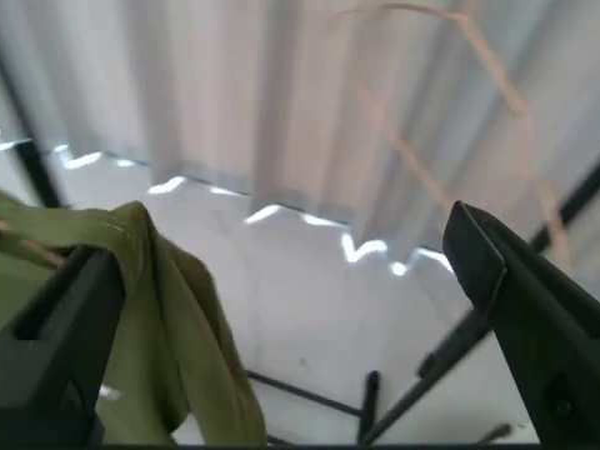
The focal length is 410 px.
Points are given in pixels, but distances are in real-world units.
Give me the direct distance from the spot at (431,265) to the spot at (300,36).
0.92 m
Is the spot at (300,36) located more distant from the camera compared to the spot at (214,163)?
no
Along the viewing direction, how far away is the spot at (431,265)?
It's roughly 1.52 m from the lens.
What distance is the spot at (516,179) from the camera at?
1.20 m or so.
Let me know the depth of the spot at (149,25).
1.15 m.
